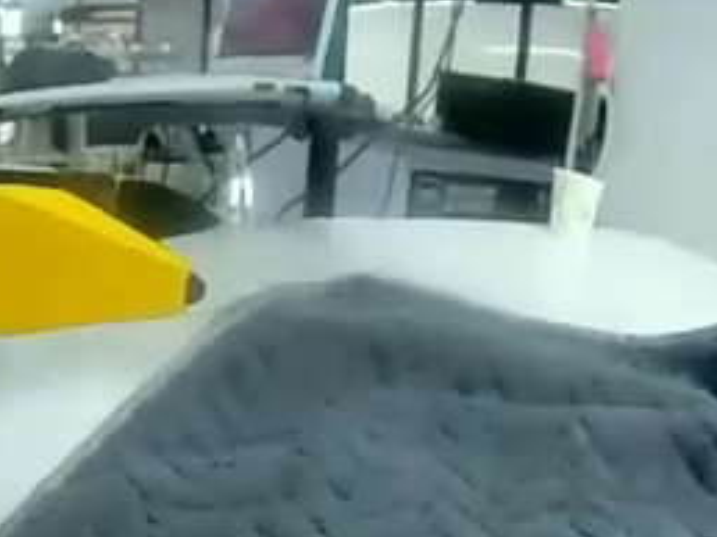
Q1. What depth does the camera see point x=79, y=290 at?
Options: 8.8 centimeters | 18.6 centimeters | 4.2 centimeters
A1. 8.8 centimeters

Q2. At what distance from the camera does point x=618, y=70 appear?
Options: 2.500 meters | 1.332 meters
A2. 2.500 meters

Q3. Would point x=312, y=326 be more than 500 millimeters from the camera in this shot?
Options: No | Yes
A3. No

